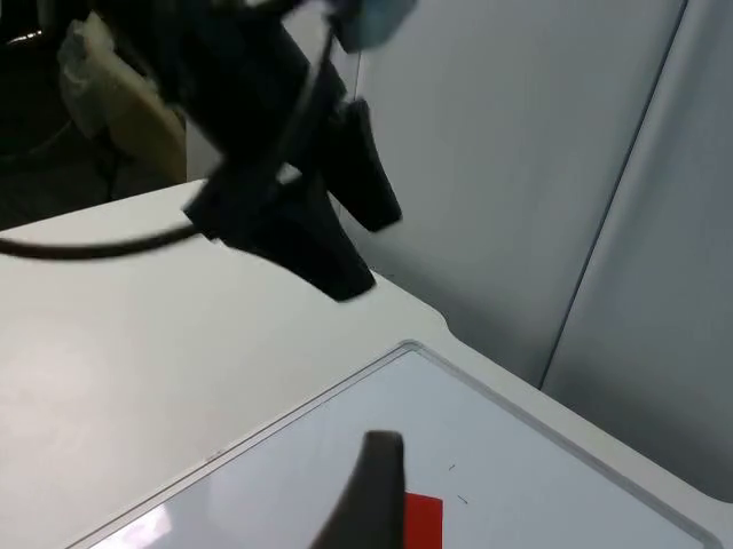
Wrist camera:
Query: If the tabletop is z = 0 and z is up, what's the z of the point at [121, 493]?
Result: approximately 0.00 metres
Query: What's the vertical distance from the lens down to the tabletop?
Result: approximately 0.51 metres
